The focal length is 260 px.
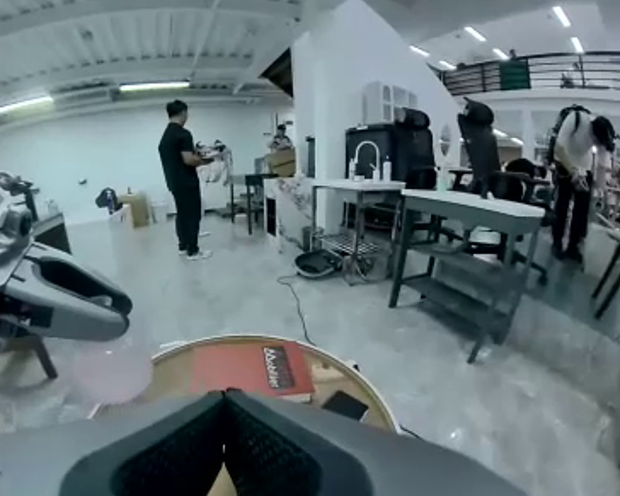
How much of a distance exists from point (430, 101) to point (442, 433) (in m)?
5.144

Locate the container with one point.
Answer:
(106,369)

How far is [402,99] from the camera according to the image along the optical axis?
3.839 meters

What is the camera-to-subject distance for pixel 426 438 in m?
0.863

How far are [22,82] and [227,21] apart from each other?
131.25 inches

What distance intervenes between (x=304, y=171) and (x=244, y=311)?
220.0 centimetres

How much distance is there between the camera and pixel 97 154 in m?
3.730

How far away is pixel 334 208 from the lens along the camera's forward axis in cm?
280.7

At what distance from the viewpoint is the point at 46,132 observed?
3.055m

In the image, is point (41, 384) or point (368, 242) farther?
point (368, 242)

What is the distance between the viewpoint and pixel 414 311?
180.2 centimetres

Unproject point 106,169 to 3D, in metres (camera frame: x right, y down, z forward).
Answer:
(-3.864, -1.640, 3.877)

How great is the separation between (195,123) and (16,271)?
218.37 inches

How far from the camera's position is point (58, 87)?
257.0 cm

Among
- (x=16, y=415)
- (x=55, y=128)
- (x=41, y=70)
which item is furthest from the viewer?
(x=55, y=128)

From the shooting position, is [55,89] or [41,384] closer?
[41,384]

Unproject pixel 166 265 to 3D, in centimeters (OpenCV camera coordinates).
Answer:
(-147.3, 17.4, 236.6)

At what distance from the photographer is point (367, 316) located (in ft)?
5.604
